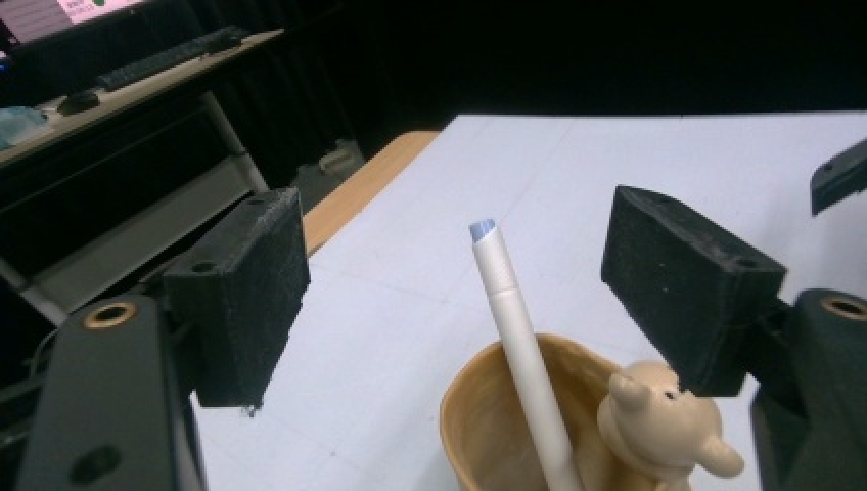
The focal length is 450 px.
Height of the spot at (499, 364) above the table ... 2.8 in
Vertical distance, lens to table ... 8.6 in
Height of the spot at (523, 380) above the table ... 3.0 in
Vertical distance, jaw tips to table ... 6.2 in
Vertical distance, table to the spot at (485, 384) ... 2.6 in
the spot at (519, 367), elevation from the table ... 3.1 in
